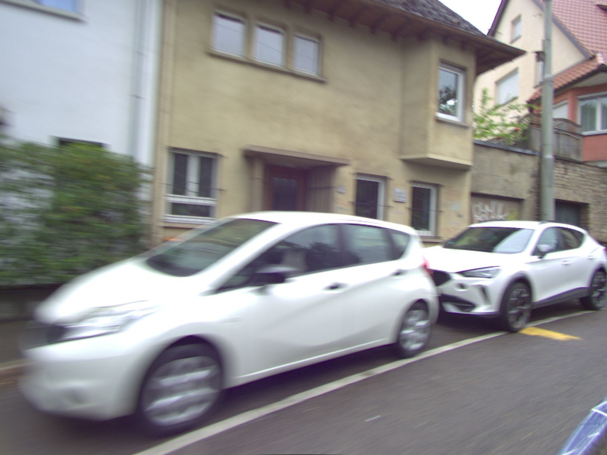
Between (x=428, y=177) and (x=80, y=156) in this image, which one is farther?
(x=428, y=177)

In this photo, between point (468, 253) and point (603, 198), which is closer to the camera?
point (468, 253)

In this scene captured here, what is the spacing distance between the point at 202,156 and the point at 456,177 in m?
6.59

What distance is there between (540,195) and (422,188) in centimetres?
399

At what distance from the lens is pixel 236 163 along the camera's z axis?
7653 millimetres

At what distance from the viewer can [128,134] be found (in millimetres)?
6750

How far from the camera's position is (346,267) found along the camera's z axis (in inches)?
175

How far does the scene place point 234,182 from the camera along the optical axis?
7.64 m

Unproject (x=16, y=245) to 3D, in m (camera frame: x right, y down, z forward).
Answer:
(-3.38, 0.20, 4.41)

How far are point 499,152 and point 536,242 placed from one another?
655 centimetres

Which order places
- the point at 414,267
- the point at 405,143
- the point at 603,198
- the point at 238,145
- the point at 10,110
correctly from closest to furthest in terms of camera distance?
the point at 414,267, the point at 10,110, the point at 238,145, the point at 405,143, the point at 603,198

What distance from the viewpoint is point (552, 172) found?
11772 millimetres

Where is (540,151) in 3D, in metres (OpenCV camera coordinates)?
(7.53, -2.31, 11.98)

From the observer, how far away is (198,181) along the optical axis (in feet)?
24.8

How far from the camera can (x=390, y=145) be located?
9167 mm

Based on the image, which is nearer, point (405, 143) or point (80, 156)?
point (80, 156)

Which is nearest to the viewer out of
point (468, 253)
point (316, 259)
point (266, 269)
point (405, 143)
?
point (316, 259)

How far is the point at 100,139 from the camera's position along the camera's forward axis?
6561 mm

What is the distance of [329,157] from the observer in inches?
307

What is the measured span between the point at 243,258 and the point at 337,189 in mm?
5492

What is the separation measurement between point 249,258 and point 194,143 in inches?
196

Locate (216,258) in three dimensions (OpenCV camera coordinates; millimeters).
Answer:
(-723, 248, 3124)

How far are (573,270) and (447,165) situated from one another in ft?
14.7
